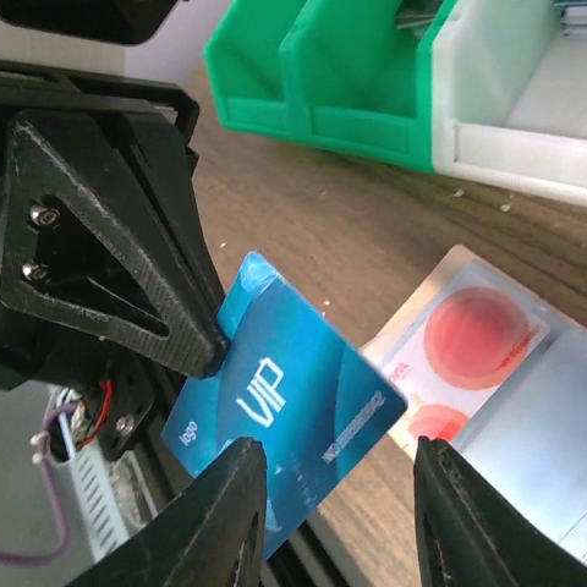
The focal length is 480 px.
Pulled directly away from the camera, would the red circle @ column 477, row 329 lead the way ahead of the blue VIP card @ column 292, row 388?
yes
On a mirror-reversed display of this view, which side of the red circle would the blue VIP card @ column 292, row 388 show up on, right or left?
right
Suppose the blue VIP card @ column 292, row 388 stays put and the red circle is blown away from it. Would the red circle drift to the right in the photo?
yes
Assuming identical actual sizes, which would cover fewer pixels: the red circle or the blue VIP card @ column 292, row 388?
the red circle
